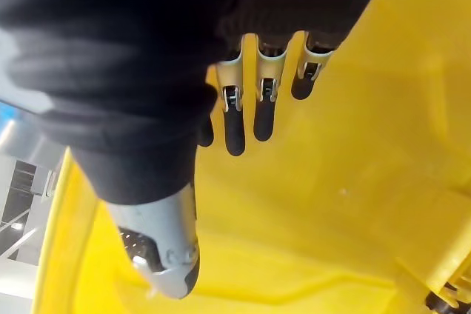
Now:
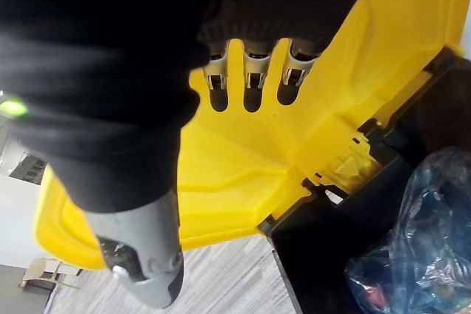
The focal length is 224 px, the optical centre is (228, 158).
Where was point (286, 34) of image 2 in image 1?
on the gripper
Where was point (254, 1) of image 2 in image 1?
on the gripper
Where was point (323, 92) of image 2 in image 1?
[417, 161]
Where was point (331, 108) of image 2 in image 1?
[432, 181]
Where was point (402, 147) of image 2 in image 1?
out of view
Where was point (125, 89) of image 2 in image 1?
on the gripper
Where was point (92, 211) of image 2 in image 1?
on the gripper
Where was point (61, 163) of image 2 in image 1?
on the gripper
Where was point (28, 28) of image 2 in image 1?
on the gripper
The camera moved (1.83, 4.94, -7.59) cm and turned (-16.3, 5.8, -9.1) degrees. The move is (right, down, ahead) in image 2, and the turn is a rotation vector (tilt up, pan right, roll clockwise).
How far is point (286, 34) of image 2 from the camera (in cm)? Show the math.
Same point in image 1: it moves with the camera, so can't triangulate
Depth ≈ 7.4 cm
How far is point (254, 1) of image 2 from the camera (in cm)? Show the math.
Same point in image 1: it moves with the camera, so can't triangulate
Depth ≈ 5.6 cm
